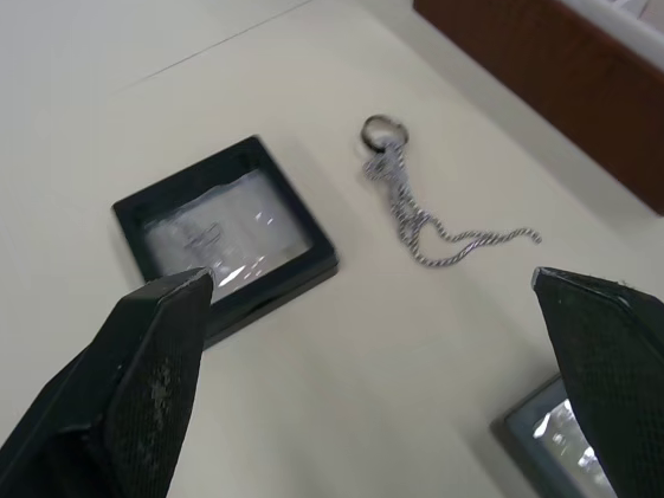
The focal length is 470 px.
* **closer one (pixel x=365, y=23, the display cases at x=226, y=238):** display cases at x=226, y=238
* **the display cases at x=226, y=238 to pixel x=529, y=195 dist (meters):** 0.13
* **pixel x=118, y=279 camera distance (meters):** 0.20
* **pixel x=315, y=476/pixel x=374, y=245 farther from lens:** pixel x=374, y=245
